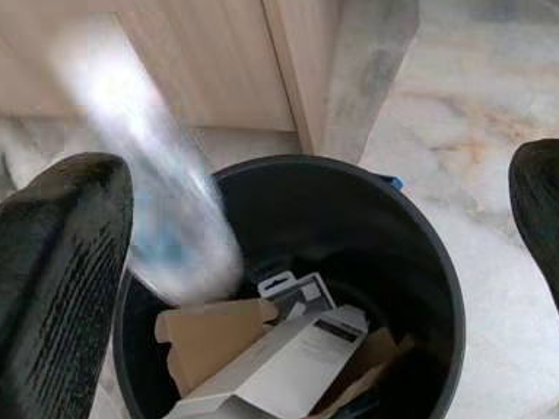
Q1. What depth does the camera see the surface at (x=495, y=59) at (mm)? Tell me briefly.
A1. The surface at (x=495, y=59) sits about 866 mm away.

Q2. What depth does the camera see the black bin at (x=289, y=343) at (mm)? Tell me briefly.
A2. The black bin at (x=289, y=343) sits about 570 mm away.

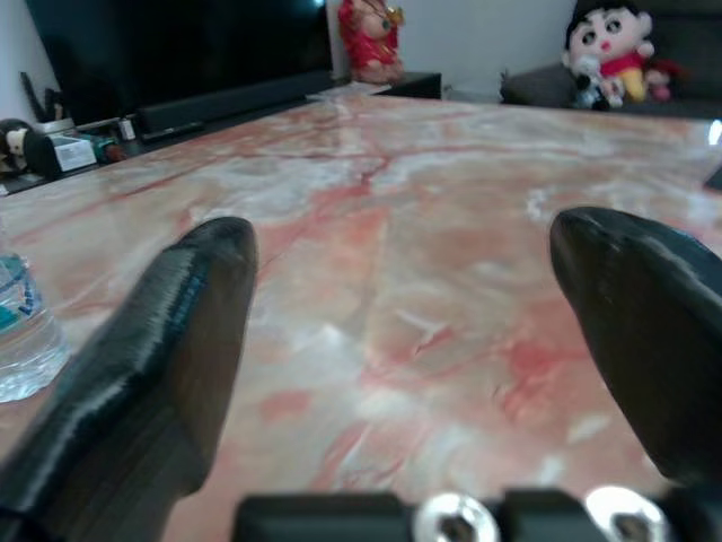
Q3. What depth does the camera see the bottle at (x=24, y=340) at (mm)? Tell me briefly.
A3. The bottle at (x=24, y=340) sits about 239 mm away.

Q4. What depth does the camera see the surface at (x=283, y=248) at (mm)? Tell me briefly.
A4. The surface at (x=283, y=248) sits about 361 mm away.

